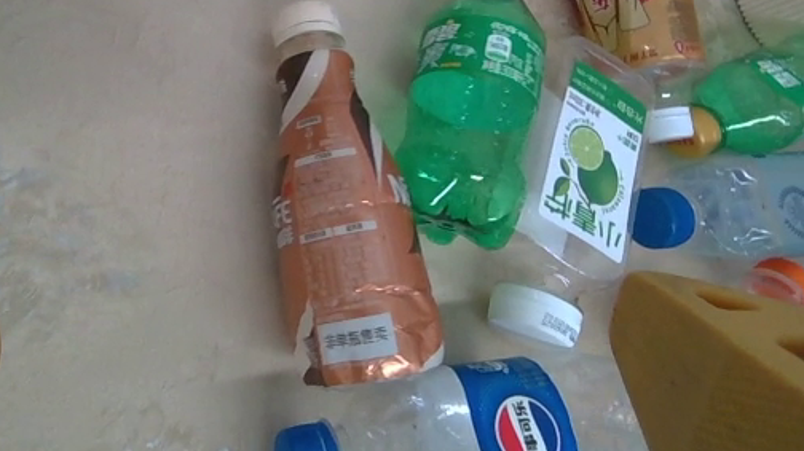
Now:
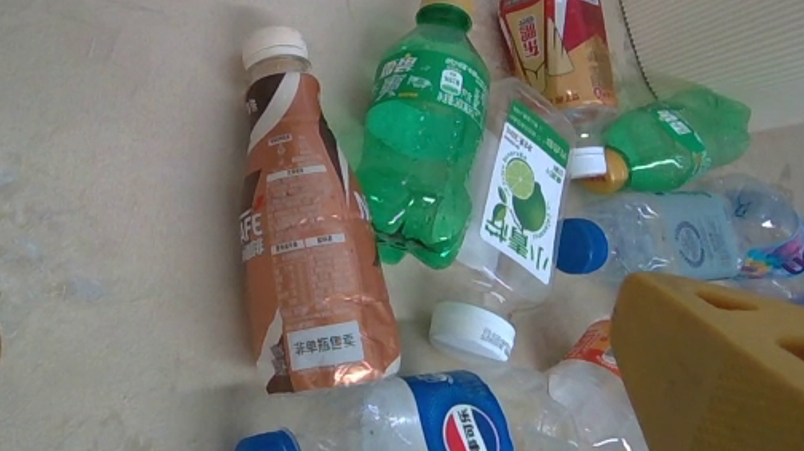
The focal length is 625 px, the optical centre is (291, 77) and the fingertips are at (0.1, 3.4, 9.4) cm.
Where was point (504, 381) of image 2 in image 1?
[569, 370]
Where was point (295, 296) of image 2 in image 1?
[325, 287]
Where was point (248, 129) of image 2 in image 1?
[279, 111]
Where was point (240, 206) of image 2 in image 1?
[272, 191]
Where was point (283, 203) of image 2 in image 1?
[310, 189]
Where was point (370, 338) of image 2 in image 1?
[406, 331]
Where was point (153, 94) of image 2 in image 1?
[181, 81]
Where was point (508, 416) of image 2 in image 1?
[570, 409]
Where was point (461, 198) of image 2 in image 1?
[512, 174]
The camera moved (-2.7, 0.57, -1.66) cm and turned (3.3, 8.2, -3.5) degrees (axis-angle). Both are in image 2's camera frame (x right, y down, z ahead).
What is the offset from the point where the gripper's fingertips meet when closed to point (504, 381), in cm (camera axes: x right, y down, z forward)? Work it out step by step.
Match in image 1: (569, 370)
Lens distortion: small
Without the rotation = (569, 370) rotated by (-3.3, -8.2, 3.5) degrees = (455, 413)
Disparity in x = 455 - 504 = -49 px
Pixels from centre = 455 - 291 = 164 px
Depth = (focal length * move right - pixels from centre * move ahead) / disparity = (625 * (-2.7) - 164 * (-1.66)) / (-49) = (-1687.5 - (-272.24)) / (-49) = -1415.26 / (-49) = 28.9 cm
Right of the camera ~ 10.0 cm
Down from the camera ~ 14.3 cm
From the fingertips = (right, down, depth) - fingertips = (10.0, 14.3, 28.9) - (0.1, 3.4, 9.4) = (9.9, 10.9, 19.5) cm
Is that point where the fingertips would close? no
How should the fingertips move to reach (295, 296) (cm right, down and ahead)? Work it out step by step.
Match in image 1: (325, 287)
Lens distortion: small
Without the rotation = (325, 287) rotated by (-3.3, -8.2, 3.5) degrees = (221, 328)
Disparity in x = 221 - 295 = -74 px
Pixels from centre = 221 - 291 = -70 px
Depth = (focal length * move right - pixels from centre * move ahead) / disparity = (625 * (-2.7) - (-70) * (-1.66)) / (-74) = (-1687.5 - 116.2) / (-74) = -1803.7 / (-74) = 24.4 cm
Right of the camera = (x - centre x) * depth / focal length = (295 - 291) * 24.4 / 625 = 0.2 cm
Down from the camera = (y - centre y) * depth / focal length = (296 - 77) * 24.4 / 625 = 8.5 cm
From the fingertips = (right, down, depth) - fingertips = (0.2, 8.5, 24.4) - (0.1, 3.4, 9.4) = (0.1, 5.1, 15.0) cm
Is that point where the fingertips would close? no
